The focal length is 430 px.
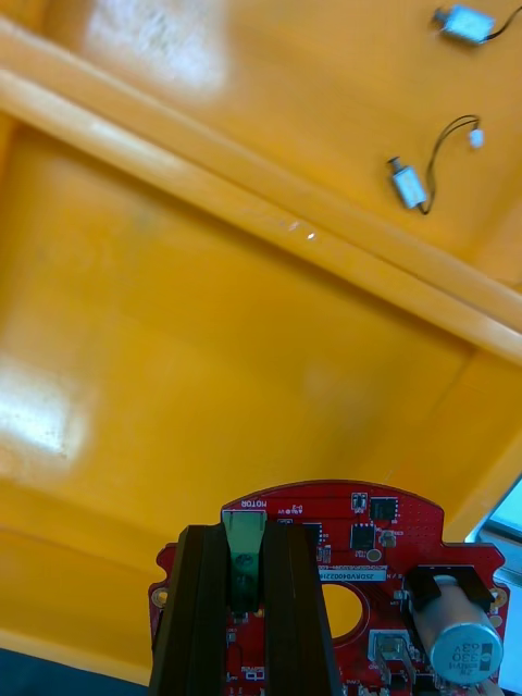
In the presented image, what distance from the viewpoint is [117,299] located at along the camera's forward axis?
25.7cm

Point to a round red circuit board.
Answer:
(364, 576)

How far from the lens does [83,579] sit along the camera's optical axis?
0.30m

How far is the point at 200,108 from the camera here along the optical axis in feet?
0.74

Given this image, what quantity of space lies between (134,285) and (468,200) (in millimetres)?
202

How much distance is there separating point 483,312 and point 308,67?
153 millimetres

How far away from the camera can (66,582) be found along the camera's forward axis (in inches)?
11.73

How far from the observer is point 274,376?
0.28 meters

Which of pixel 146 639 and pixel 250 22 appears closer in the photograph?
pixel 250 22

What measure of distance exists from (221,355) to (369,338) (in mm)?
94

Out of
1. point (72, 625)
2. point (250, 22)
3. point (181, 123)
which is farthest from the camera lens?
point (72, 625)

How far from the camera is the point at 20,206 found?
0.24 metres

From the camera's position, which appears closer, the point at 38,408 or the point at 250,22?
the point at 250,22

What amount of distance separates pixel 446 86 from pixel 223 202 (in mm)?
147

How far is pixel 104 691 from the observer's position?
28.9 centimetres

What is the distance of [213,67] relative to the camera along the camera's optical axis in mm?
219

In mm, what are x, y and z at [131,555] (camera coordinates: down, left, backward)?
(165, 91, -322)

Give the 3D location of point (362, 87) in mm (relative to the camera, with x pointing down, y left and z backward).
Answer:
(-133, -60, -225)
